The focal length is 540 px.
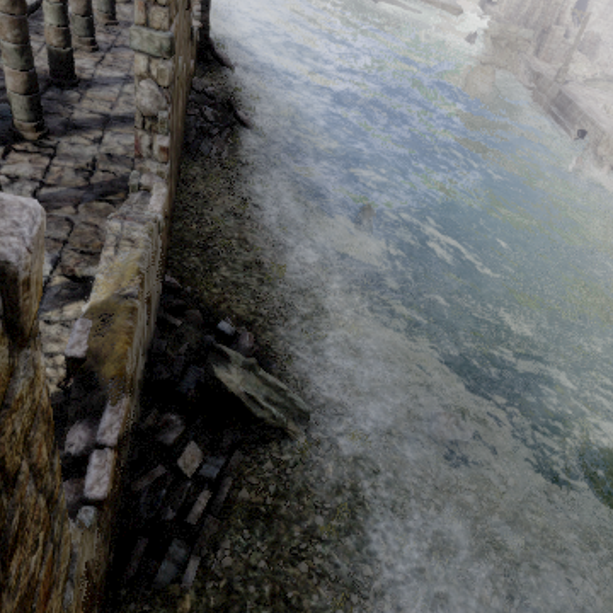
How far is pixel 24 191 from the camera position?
12.1 metres

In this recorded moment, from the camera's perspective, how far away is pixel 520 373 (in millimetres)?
15728

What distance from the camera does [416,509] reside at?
35.7 ft

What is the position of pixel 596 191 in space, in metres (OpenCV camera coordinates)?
(16.43, -6.48, 29.42)

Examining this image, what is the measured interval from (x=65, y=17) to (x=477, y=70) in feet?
113

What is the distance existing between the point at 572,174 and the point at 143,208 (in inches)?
1124

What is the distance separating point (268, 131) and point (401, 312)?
39.6ft

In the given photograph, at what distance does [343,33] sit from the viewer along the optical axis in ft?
151

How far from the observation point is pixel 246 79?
29.5 meters

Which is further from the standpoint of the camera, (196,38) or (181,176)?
(196,38)

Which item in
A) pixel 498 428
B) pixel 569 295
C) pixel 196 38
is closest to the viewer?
pixel 498 428

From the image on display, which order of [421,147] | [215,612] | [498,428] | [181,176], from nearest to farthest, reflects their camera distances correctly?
1. [215,612]
2. [498,428]
3. [181,176]
4. [421,147]

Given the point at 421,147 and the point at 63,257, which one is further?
the point at 421,147

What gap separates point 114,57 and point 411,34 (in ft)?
133

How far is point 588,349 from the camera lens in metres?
17.4

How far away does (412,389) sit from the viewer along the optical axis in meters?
14.1

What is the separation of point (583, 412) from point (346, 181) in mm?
14039

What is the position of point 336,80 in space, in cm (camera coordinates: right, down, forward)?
(213, -1385, 3547)

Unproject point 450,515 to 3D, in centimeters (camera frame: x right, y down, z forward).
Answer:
(308, 445, 1093)

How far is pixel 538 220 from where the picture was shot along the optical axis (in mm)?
25259

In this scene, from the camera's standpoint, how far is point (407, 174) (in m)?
26.5

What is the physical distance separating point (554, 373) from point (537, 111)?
30.8 meters

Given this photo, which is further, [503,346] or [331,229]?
[331,229]
